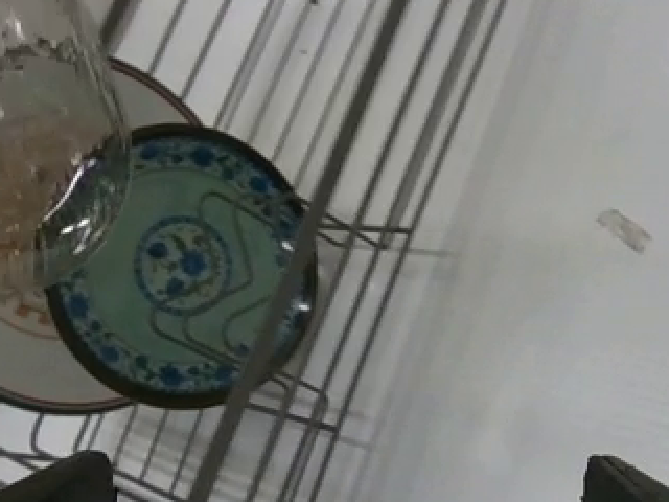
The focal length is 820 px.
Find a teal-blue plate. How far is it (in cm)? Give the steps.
Position in the image: (164, 306)
Endpoints: (114, 390), (246, 145)
Size in pixels = sqrt((246 - 114)^2 + (390 - 145)^2) = 278 px
Real size: about 14.9 cm
Distance from the camera = focal length * real size / size in pixels = 820 * 14.9 / 278 = 43.9 cm
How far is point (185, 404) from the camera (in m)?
0.437
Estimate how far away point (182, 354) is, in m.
0.442
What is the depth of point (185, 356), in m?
0.442
